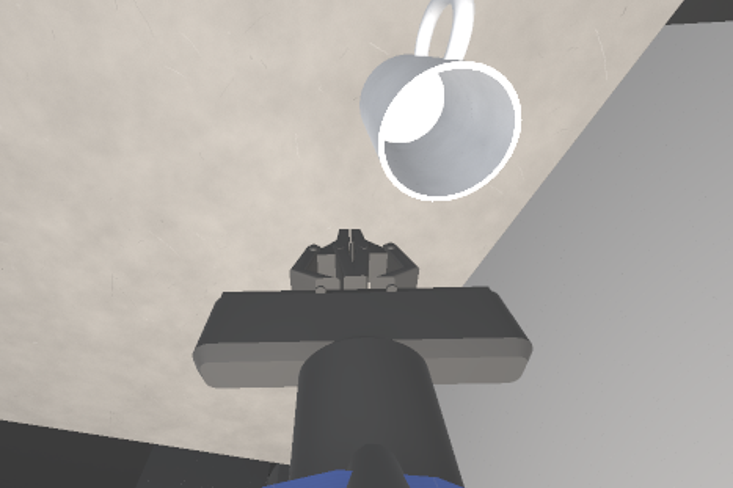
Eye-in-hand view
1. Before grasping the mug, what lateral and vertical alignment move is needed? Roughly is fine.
Shift 0.08 meters right and 0.06 meters up.
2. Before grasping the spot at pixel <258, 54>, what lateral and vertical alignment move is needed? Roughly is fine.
Shift 0.07 meters left and 0.11 meters up.
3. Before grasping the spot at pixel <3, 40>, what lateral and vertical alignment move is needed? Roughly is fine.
Shift 0.26 meters left and 0.12 meters up.
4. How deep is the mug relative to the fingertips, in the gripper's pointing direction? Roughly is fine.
Around 0.10 meters to go.
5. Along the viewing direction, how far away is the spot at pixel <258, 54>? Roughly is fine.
0.23 meters.
